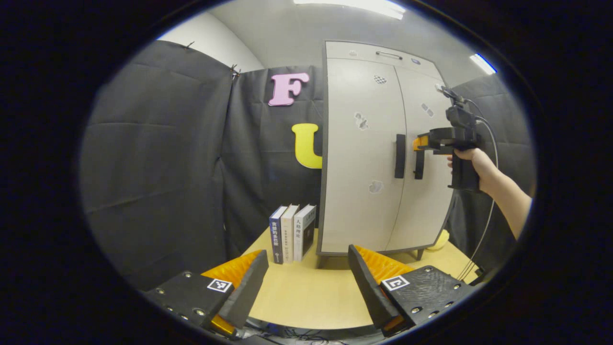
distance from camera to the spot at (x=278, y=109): 41 in
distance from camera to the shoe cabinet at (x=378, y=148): 17 in
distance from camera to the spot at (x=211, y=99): 32 in
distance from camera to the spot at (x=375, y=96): 16 in
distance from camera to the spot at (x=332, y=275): 20 in
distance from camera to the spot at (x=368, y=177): 18 in
